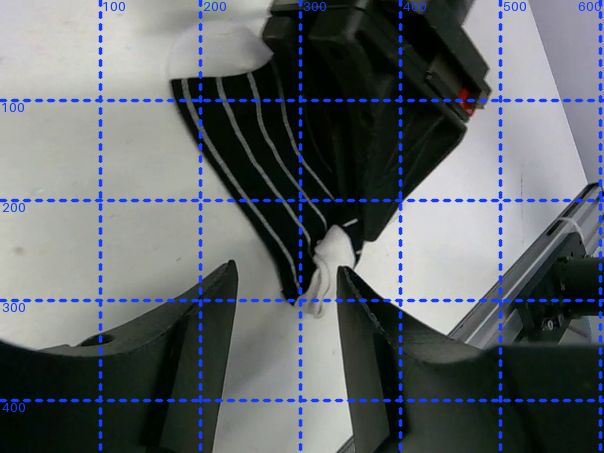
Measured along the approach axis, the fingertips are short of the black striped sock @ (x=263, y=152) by eighty-three millimetres.
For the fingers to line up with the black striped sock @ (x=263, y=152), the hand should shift sixteen millimetres to the left.
